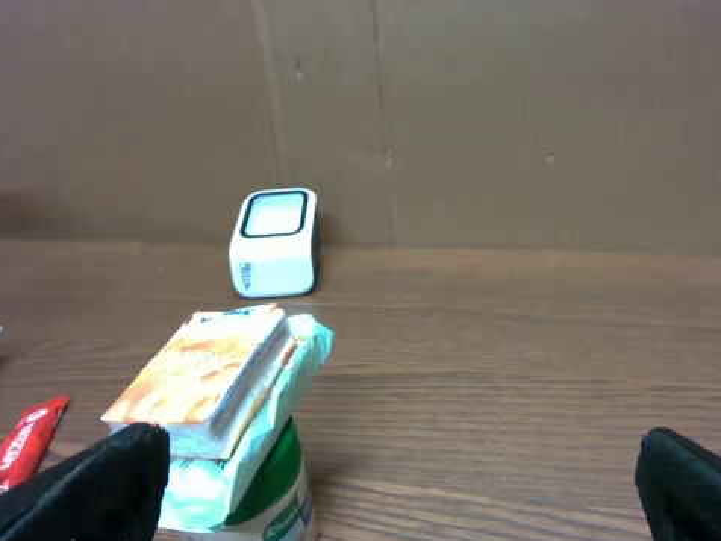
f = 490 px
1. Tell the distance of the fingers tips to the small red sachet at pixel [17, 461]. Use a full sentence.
Measured from the fingertips, the small red sachet at pixel [17, 461] is 367 mm away.
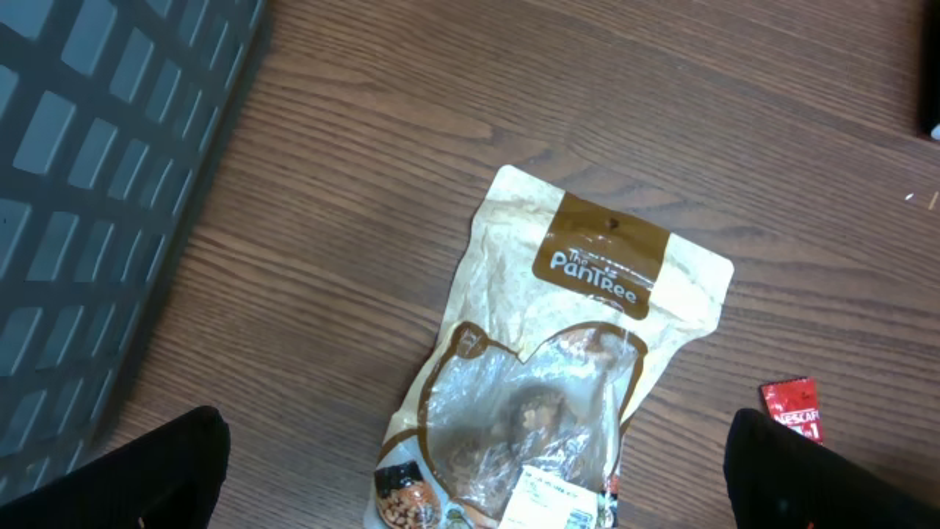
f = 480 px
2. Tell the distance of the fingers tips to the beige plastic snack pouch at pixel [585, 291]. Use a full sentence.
Measured from the fingertips, the beige plastic snack pouch at pixel [585, 291] is 186 mm away.
